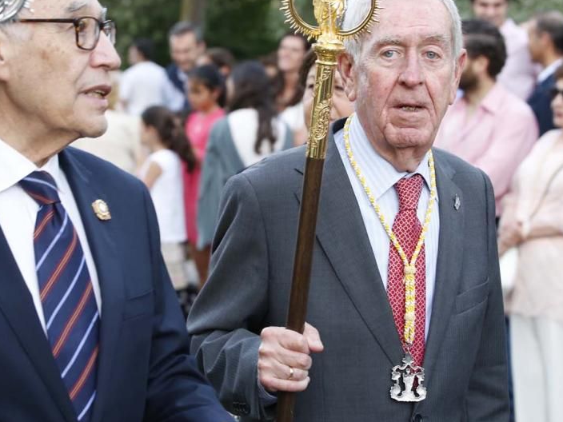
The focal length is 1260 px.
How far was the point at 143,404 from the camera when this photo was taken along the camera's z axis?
2.79 meters

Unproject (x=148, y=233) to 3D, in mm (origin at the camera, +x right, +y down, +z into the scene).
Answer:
(-307, 53, 2906)

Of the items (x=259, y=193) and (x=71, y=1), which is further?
(x=259, y=193)

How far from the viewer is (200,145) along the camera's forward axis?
923cm

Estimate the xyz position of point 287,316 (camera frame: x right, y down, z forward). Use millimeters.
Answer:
(13, 231, 2761)

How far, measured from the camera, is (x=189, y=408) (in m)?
2.80

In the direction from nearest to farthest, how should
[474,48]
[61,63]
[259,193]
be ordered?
[61,63] < [259,193] < [474,48]

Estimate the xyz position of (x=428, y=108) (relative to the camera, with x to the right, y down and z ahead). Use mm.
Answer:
(362, -254, 3118)

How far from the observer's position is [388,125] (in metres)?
3.13

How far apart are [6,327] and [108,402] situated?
0.29 m

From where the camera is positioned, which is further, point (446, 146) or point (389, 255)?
point (446, 146)

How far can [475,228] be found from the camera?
328 centimetres

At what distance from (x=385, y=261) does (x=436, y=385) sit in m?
0.32

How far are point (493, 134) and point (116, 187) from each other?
4100mm

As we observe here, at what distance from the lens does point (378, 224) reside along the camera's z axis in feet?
10.4

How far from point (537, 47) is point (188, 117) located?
3126mm

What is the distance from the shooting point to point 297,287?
2.66 meters

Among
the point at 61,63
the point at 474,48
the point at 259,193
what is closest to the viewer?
the point at 61,63

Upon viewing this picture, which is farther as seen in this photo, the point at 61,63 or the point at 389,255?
the point at 389,255

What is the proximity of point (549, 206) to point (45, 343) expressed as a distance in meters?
4.20

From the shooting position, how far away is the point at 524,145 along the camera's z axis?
22.2 ft

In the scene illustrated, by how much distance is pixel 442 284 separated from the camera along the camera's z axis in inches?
122

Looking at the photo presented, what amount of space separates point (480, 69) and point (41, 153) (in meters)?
4.31
